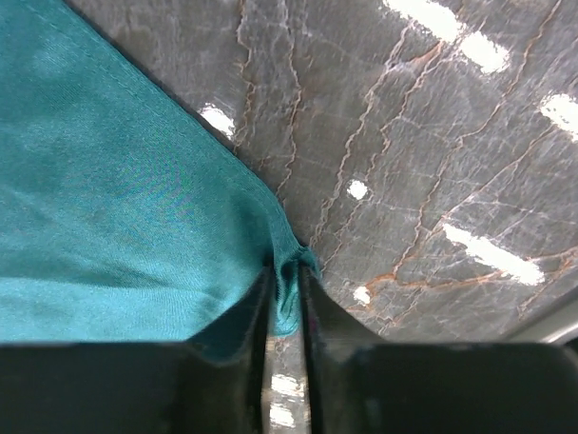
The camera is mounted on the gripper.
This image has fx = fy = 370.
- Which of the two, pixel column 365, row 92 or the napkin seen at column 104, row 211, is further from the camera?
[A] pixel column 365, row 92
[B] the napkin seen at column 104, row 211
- B
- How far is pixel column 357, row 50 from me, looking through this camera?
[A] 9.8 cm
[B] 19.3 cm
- A
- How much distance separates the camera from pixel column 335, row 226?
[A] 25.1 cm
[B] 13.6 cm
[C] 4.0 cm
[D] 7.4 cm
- B
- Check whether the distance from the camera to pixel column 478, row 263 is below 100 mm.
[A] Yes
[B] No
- B
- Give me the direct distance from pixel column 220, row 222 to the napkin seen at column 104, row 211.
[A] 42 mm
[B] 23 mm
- A
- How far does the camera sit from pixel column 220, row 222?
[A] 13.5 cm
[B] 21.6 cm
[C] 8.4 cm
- A
